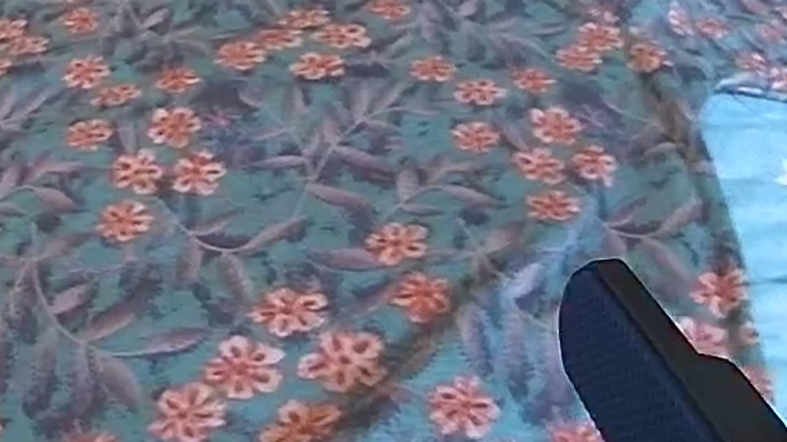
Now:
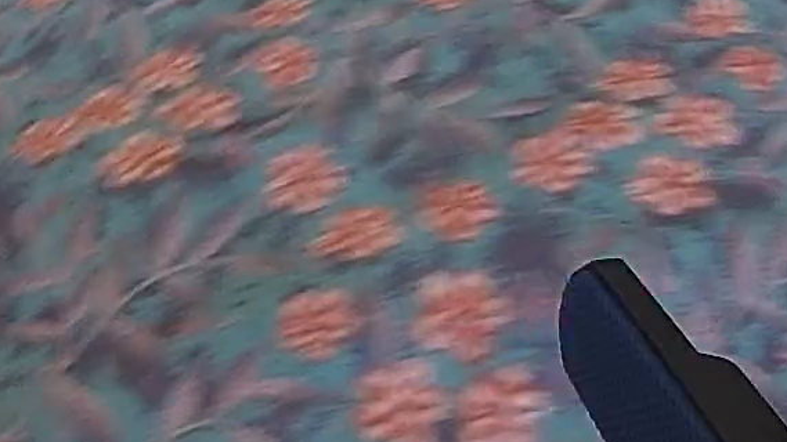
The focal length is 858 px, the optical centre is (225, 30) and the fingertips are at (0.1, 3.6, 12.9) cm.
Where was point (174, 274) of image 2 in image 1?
[5, 123]
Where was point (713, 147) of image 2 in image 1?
[350, 48]
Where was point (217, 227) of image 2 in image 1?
[32, 98]
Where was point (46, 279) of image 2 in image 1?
out of view
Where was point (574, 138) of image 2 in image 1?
[257, 44]
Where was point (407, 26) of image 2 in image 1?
out of view
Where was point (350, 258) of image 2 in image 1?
[109, 106]
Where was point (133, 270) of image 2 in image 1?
out of view
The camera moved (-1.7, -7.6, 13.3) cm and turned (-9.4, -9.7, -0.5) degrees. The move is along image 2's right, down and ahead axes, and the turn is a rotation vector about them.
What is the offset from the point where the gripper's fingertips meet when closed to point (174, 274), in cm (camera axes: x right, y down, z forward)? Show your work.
Match in image 1: (5, 123)
Lens distortion: small
Corrected for the turn = (5, 123) rotated by (9.4, 9.7, 0.5) degrees = (155, -20)
Parallax in y = -20 - 274 = -294 px
Pixels from centre = -20 - 30 = -50 px
Depth = (focal length × move down - pixels from centre × move ahead) / parallax = (858 × (-7.6) - (-50) × 13.3) / (-294) = (-6520.8 - (-665)) / (-294) = -5855.8 / (-294) = 19.9 cm
Right of the camera = (x - centre x) × depth / focal length = (174 - 225) × 19.9 / 858 = -1.2 cm
Down from the camera = (y - centre y) × depth / focal length = (274 - 30) × 19.9 / 858 = 5.7 cm
From the fingertips = (right, down, depth) - fingertips = (-1.2, 5.7, 19.9) - (0.1, 3.6, 12.9) = (-1.3, 2.1, 7.0) cm
Between the fingers? no
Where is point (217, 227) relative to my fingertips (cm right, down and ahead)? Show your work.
Match in image 1: (32, 98)
Lens distortion: small
Corrected for the turn = (32, 98) rotated by (9.4, 9.7, 0.5) degrees = (181, -44)
Parallax in y = -44 - 227 = -271 px
Pixels from centre = -44 - 30 = -74 px
Depth = (focal length × move down - pixels from centre × move ahead) / parallax = (858 × (-7.6) - (-74) × 13.3) / (-271) = (-6520.8 - (-984.2)) / (-271) = -5536.6 / (-271) = 20.4 cm
Right of the camera = (x - centre x) × depth / focal length = (217 - 225) × 20.4 / 858 = -0.2 cm
Down from the camera = (y - centre y) × depth / focal length = (227 - 30) × 20.4 / 858 = 4.7 cm
From the fingertips = (right, down, depth) - fingertips = (-0.2, 4.7, 20.4) - (0.1, 3.6, 12.9) = (-0.3, 1.1, 7.5) cm
Between the fingers? no
